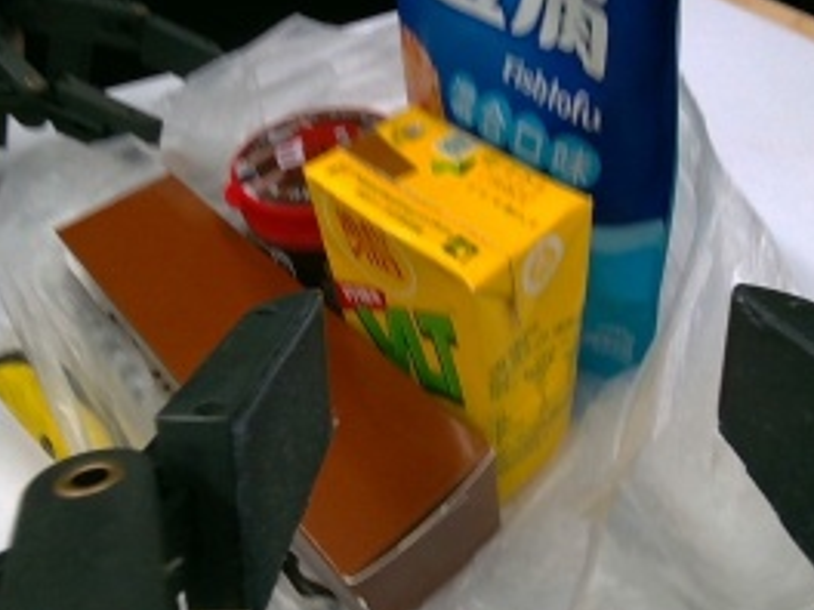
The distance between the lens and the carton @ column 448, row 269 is 14.4 cm.
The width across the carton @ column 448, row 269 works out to 9.0 cm.
